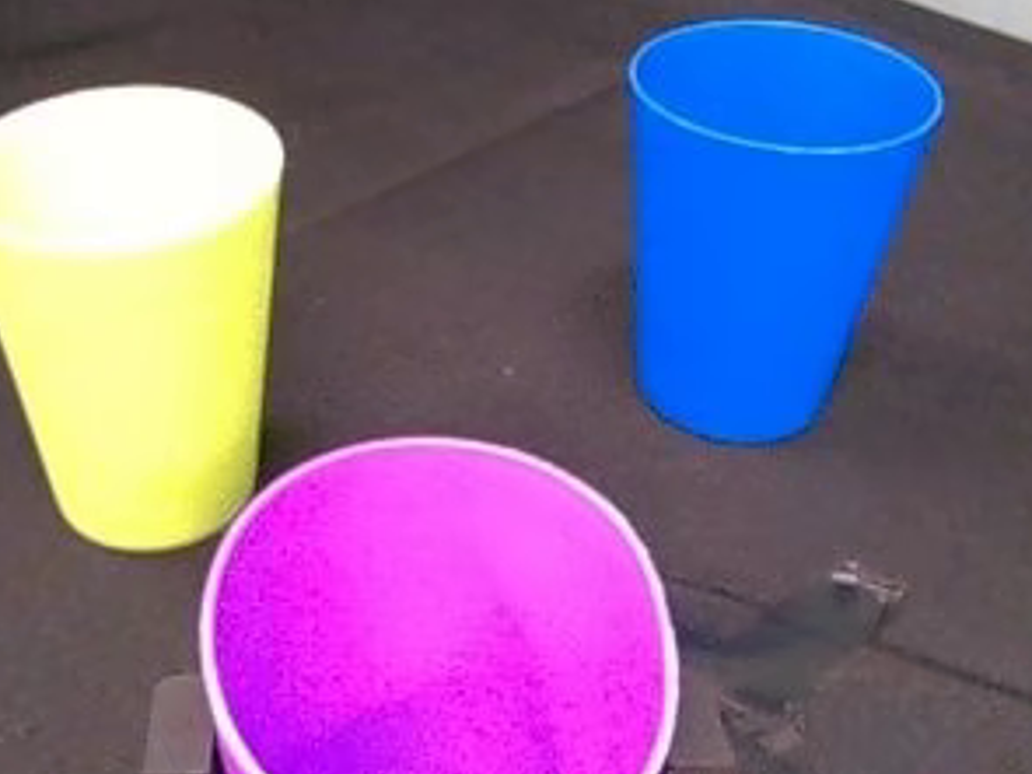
**Question:** I need the length of the blue cup at (x=813, y=187). (Unit: m) Digits only.
**Answer:** 0.095

**Question:** What gripper opening do I need for the blue cup at (x=813, y=187)? (Unit: m) Digits only.
**Answer:** 0.054

**Question:** What depth does the camera see the yellow-green cup at (x=131, y=432) at? (Unit: m) Digits only.
**Answer:** 0.266

**Question:** The purple cup at (x=435, y=632) or the blue cup at (x=813, y=187): which one is farther away from the camera?
**Answer:** blue cup

